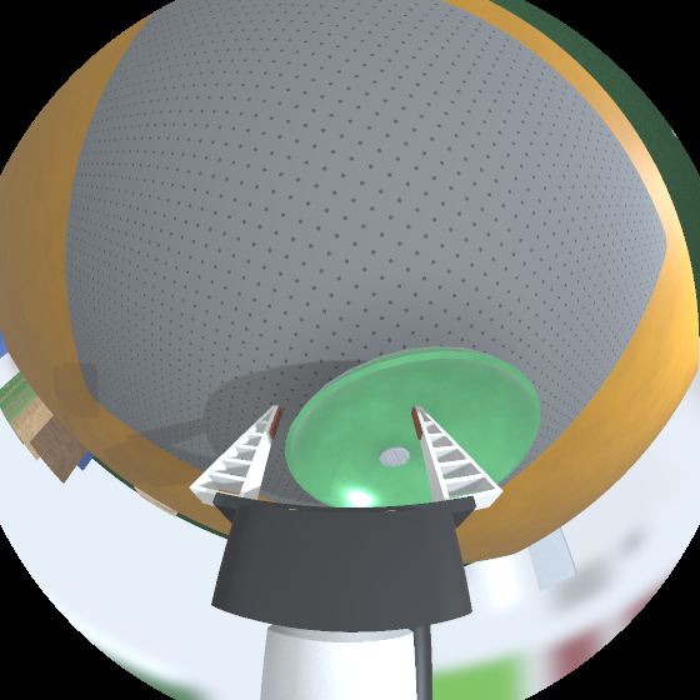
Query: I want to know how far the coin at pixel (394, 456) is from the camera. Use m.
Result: 0.158 metres
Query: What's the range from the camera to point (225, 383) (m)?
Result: 0.145 metres
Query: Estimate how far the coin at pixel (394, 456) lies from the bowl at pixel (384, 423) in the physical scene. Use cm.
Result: 3.2 centimetres
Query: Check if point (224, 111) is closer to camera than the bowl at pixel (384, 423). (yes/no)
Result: Yes
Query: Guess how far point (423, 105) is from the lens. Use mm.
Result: 67 millimetres
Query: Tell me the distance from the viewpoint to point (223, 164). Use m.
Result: 0.083 metres
